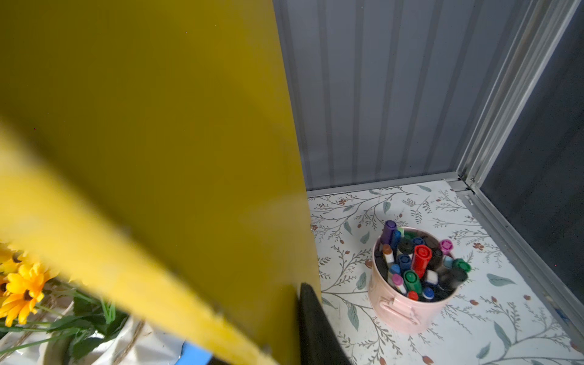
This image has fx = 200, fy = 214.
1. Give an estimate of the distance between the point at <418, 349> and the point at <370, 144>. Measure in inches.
Best guess: 13.7 inches.
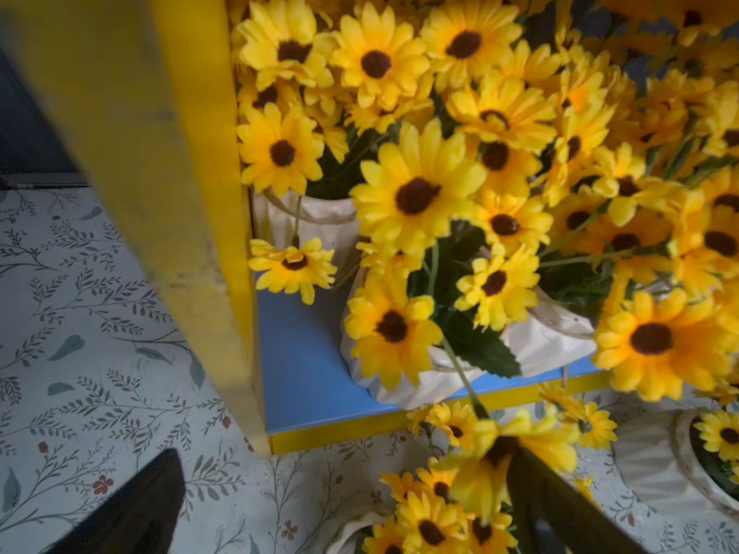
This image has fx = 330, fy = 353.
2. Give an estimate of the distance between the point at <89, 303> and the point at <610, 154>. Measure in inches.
Best guess: 17.9 inches.
